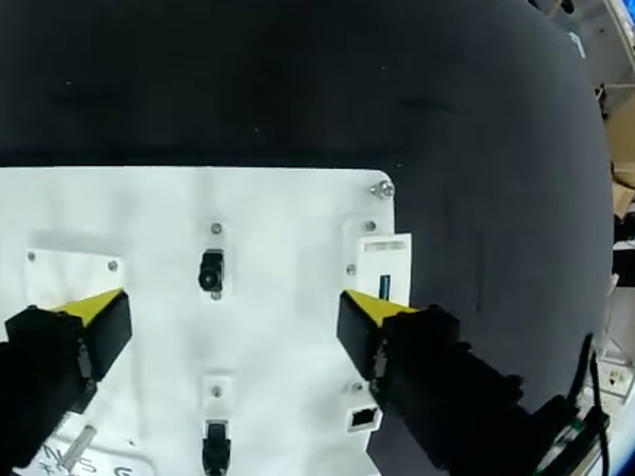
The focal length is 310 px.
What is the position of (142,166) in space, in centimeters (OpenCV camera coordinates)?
(-8.5, -3.3, 12.9)

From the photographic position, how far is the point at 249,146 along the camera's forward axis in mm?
147

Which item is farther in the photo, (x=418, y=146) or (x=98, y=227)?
(x=418, y=146)

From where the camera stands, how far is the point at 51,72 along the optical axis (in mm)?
111

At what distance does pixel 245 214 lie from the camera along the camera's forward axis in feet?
0.473

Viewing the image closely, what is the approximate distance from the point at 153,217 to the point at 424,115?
0.550 feet

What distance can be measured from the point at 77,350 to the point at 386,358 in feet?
0.269

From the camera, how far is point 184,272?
0.450 feet

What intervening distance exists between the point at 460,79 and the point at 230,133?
169mm

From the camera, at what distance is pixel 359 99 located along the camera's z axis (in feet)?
0.536

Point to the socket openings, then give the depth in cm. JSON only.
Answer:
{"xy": [359, 406], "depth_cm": 15.1}

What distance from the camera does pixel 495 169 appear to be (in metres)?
0.195

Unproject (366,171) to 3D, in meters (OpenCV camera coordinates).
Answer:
(0.026, -0.034, 0.160)

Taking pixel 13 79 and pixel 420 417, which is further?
pixel 13 79

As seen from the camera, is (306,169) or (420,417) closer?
(420,417)

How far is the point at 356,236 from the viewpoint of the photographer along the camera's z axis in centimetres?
14.6

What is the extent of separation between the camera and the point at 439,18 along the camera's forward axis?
0.603 feet

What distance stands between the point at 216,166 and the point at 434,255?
5.34 inches
